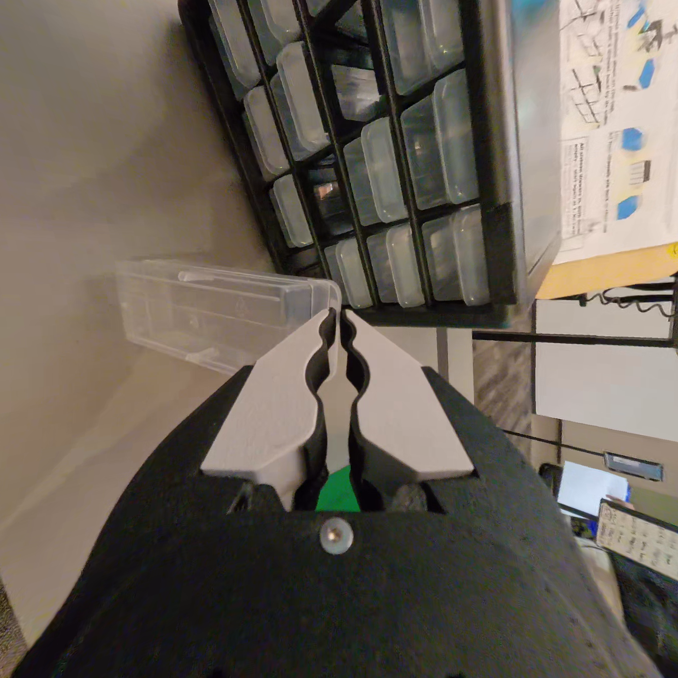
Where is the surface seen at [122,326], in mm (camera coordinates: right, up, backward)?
(-155, 9, -204)

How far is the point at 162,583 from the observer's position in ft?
0.143

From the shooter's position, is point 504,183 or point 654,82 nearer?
point 504,183

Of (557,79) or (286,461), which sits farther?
(557,79)

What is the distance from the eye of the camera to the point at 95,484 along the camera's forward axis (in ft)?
0.648

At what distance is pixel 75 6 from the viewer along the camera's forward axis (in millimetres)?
180

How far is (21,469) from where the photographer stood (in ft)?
0.565

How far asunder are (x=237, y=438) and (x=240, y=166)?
261 mm

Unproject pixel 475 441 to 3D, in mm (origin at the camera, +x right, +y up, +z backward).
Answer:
(34, -25, -70)

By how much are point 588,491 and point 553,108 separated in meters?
2.936

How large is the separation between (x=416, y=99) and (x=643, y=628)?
2.006 meters

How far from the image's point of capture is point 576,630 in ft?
0.131

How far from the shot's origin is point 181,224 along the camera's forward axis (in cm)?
22.9

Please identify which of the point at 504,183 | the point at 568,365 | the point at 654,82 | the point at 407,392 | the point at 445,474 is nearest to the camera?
the point at 445,474

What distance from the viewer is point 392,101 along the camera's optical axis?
16.0cm

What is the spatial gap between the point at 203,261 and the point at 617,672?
278mm

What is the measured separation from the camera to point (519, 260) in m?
0.148
